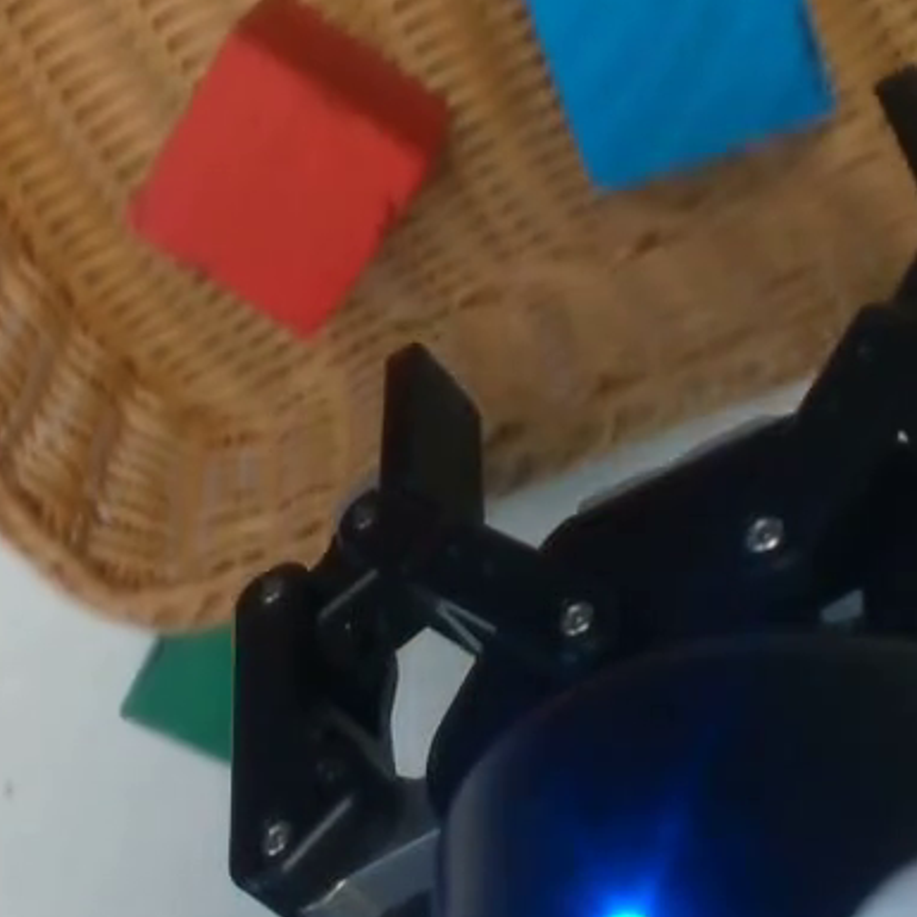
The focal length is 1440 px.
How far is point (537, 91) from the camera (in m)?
0.337
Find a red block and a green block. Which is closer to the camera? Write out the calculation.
Red block: pixel (308, 144), depth ≈ 29.2 cm
Green block: pixel (179, 694), depth ≈ 39.1 cm
Comparison: 29.2 < 39.1
Closer to the camera: red block
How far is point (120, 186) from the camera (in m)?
0.360
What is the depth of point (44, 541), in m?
0.357
